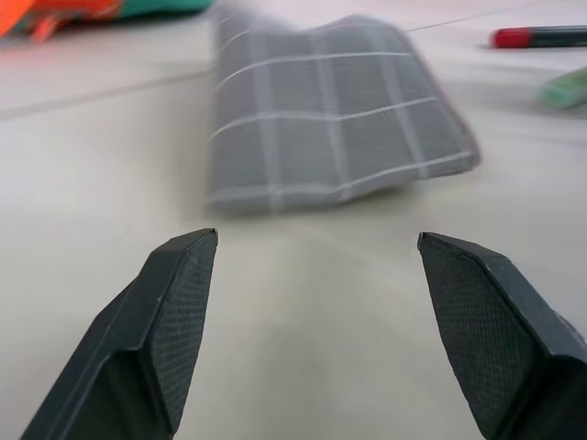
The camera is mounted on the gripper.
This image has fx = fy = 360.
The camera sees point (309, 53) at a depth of 0.202 m.
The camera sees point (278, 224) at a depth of 0.162 m.
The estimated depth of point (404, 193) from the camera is 0.176 m.
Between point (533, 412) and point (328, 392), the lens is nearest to point (533, 412).
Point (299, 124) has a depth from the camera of 0.176 m.
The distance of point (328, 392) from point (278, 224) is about 0.080 m.
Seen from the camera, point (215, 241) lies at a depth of 0.101 m.
